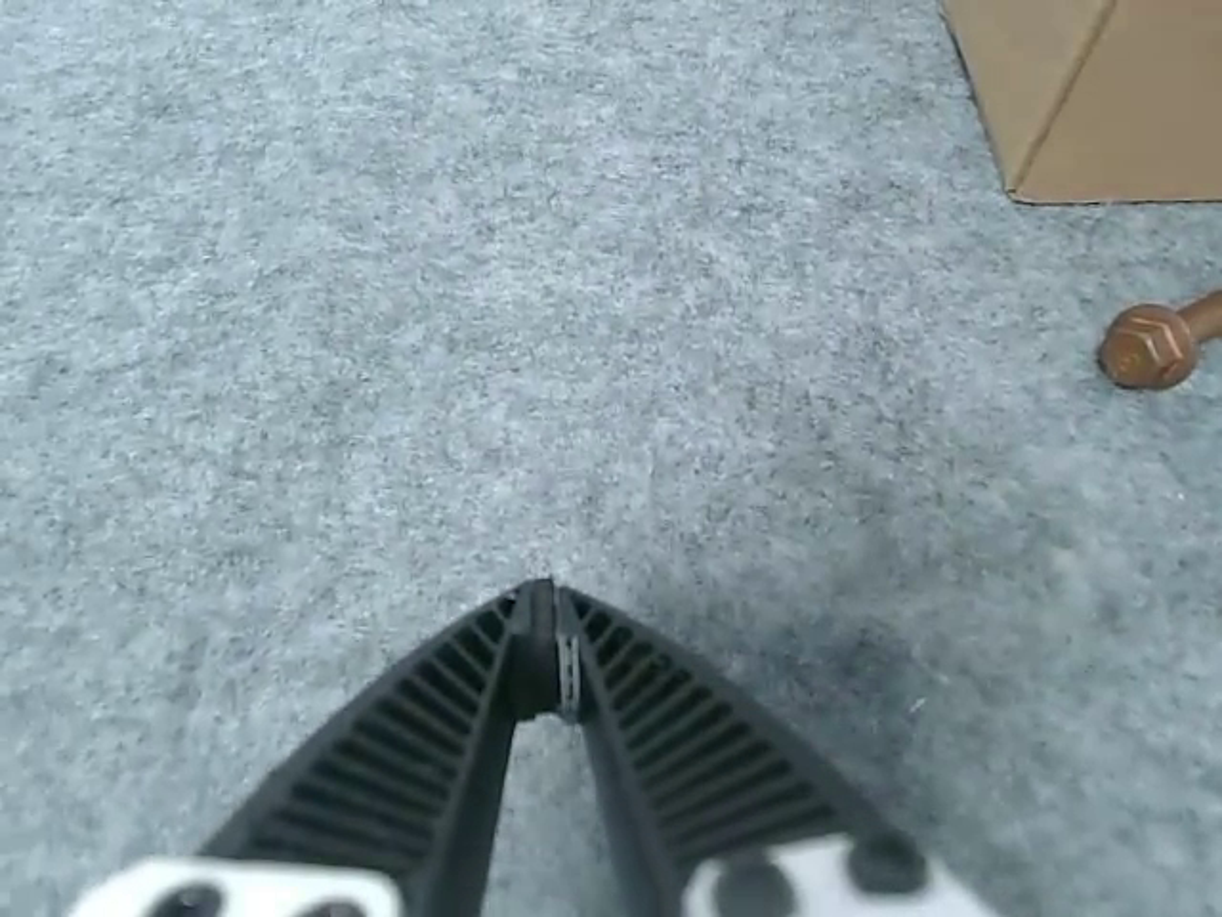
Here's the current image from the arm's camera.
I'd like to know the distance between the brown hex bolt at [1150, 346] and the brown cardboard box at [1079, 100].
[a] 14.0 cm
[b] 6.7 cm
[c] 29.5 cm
b

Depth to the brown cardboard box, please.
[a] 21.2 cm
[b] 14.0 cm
a

